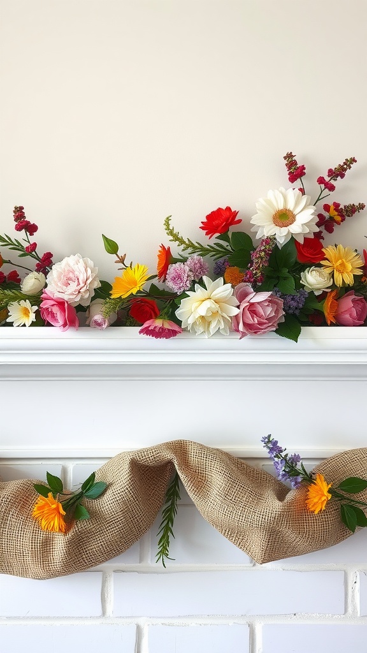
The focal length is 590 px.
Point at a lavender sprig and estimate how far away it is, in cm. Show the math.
Position in the image: (286, 463)
Edge pixels: (262, 437), (308, 482)
Span in the image = √((308 - 262)² + (482 - 437)²) = 64 px
True span ≈ 9.1 cm
Distance from the camera = focal length · true span / span in the image = 590 · 9.1 / 64 = 83.9 cm
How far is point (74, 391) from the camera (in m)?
0.912
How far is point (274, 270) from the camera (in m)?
0.866
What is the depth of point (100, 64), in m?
0.911
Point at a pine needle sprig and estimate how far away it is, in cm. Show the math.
Position in the image: (167, 520)
Edge pixels: (164, 568), (176, 471)
Span in the image = √((176 - 164)² + (568 - 471)²) = 98 px
True span ≈ 14.8 cm
Distance from the camera = focal length · true span / span in the image = 590 · 14.8 / 98 = 89.1 cm
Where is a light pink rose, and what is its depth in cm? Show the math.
Position in the image: (256, 311)
Edge pixels: (234, 296), (283, 321)
Span in the image = √((283 - 234)² + (321 - 296)²) = 55 px
True span ≈ 7.7 cm
Distance from the camera = focal length · true span / span in the image = 590 · 7.7 / 55 = 82.6 cm
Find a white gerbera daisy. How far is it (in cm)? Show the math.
Position in the image: (285, 216)
Edge pixels: (251, 219), (315, 213)
Span in the image = √((315 - 251)² + (219 - 213)²) = 64 px
True span ≈ 9.5 cm
Distance from the camera = focal length · true span / span in the image = 590 · 9.5 / 64 = 87.6 cm
